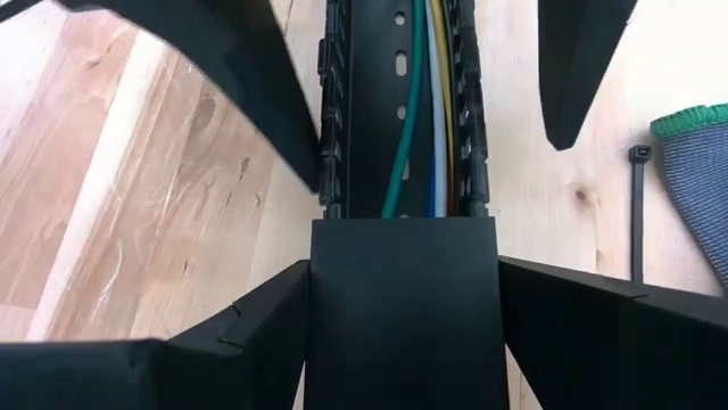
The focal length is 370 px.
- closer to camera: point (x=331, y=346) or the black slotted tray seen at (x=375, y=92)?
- Should be point (x=331, y=346).
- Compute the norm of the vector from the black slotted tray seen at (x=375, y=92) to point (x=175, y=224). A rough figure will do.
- Around 102 millimeters.
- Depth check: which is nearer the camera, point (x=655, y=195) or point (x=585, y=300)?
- Going with point (x=585, y=300).
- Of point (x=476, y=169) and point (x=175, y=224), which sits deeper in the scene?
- point (x=175, y=224)
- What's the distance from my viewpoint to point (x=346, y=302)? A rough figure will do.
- 95 millimeters.
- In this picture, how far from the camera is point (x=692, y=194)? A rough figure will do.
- The camera is 140 millimeters from point (x=692, y=194).
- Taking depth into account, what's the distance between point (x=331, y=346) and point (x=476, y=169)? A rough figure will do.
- Roughly 63 millimeters.
